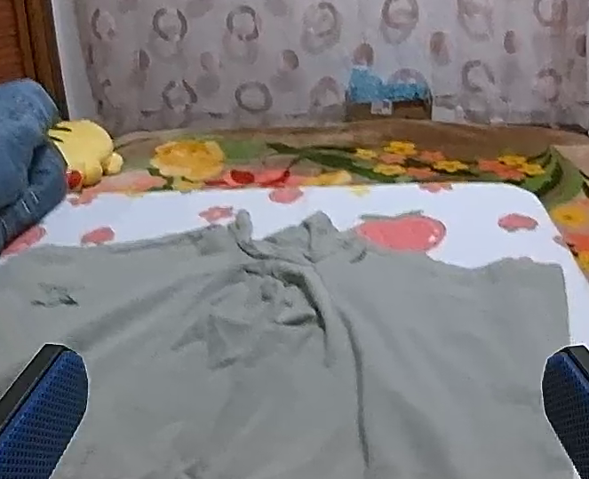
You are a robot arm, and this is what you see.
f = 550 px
How far away from the viewer does the yellow plush toy @ (89, 148) sit? Measure in millimeters. Tell me briefly. -> I'd estimate 1266 mm.
How far away from the viewer does the spot at pixel (76, 460) sit? Measure in millimeters. Tell me briefly. -> I'd estimate 241 mm.
How far away from the viewer does the spot at pixel (227, 118) sit? Measure in millimeters. Tell me briefly. -> I'd estimate 2261 mm.
